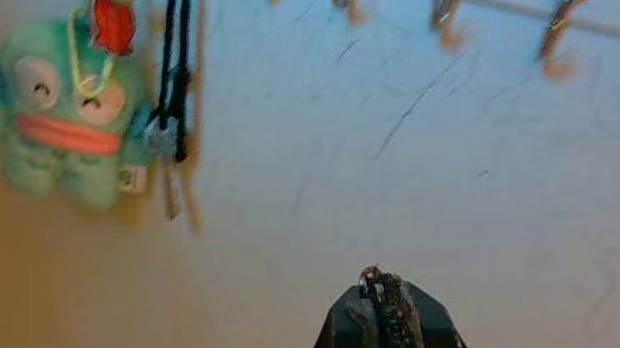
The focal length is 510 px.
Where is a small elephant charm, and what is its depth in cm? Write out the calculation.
Location: (63, 136)
Endpoints: (57, 20), (71, 195)
Apparent span = √((71 - 57)² + (195 - 20)²) = 176 px
Real span ≈ 8.6 cm
Distance = focal length · real span / apparent span = 510 · 8.6 / 176 = 24.9 cm
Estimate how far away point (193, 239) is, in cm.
28.0
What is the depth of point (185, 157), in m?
0.262
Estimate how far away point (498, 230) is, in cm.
21.2
